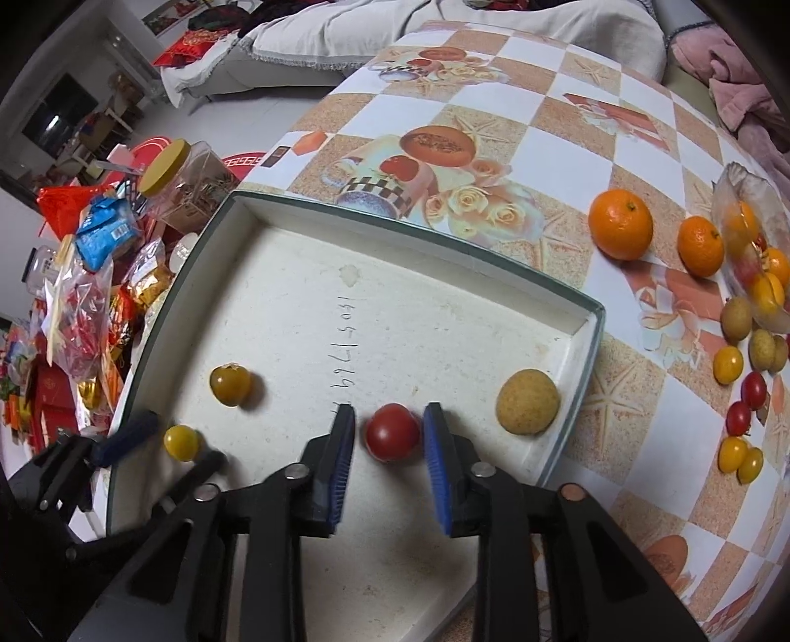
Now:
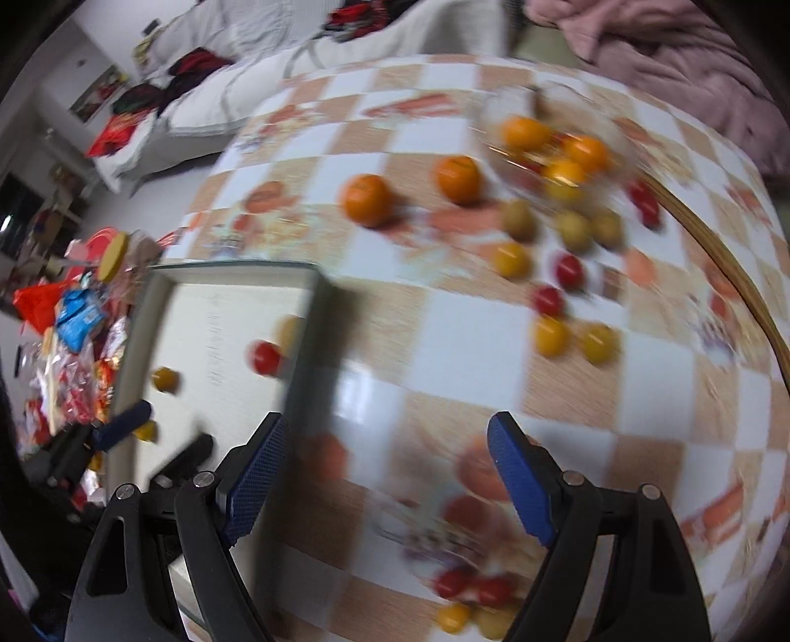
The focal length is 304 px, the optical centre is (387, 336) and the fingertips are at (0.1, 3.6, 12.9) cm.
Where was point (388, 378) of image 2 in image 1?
[613, 477]
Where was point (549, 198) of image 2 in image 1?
[756, 305]
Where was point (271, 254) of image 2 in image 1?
[460, 234]
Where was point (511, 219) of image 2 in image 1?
[738, 318]
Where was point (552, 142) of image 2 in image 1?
[757, 240]
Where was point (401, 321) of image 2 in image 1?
[638, 406]
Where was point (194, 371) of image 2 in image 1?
[289, 382]
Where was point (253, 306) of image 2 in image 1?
[431, 313]
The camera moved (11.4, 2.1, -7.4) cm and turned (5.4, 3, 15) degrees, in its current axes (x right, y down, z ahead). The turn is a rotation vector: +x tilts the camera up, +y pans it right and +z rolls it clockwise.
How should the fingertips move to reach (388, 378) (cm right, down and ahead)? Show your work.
Match in image 1: (613, 477)
Lens distortion: too large to triangulate
Depth ~ 17.9 cm
Right of the camera = (x - centre x) * depth / focal length = (388 - 387) * 17.9 / 304 = 0.1 cm
Down from the camera = (y - centre y) * depth / focal length = (378 - 336) * 17.9 / 304 = 2.5 cm
From the fingertips = (right, down, depth) - fingertips = (0.1, 2.5, 17.9) - (0.1, 3.6, 12.9) = (0.0, -1.1, 5.0) cm
Between the fingers? no
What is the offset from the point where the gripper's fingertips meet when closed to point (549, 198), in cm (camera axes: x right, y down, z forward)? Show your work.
Match in image 1: (756, 305)
Lens distortion: too large to triangulate
Depth ~ 15.9 cm
Right of the camera ~ 10.3 cm
Down from the camera ~ -8.8 cm
From the fingertips = (right, down, depth) - fingertips = (10.3, -8.8, 15.9) - (0.1, 3.6, 12.9) = (10.2, -12.4, 3.0) cm
Between the fingers? no
